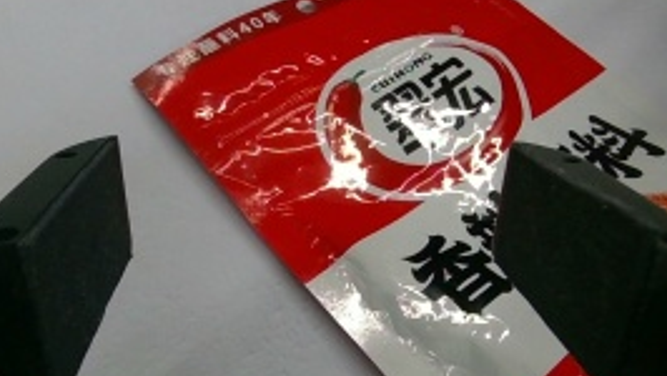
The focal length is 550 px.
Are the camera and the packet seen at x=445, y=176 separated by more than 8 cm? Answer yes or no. yes
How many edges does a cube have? A cube has 12 edges.
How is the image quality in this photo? Slightly blurry, with bright glare spots.
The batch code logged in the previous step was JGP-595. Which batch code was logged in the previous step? The batch code logged was JGP-595.
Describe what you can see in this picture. A shiny red and silver-white packet with black Chinese characters and a chilli pepper logo lies between two black gripper jaws.
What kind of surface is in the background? It is a plain, pale grey or white surface.
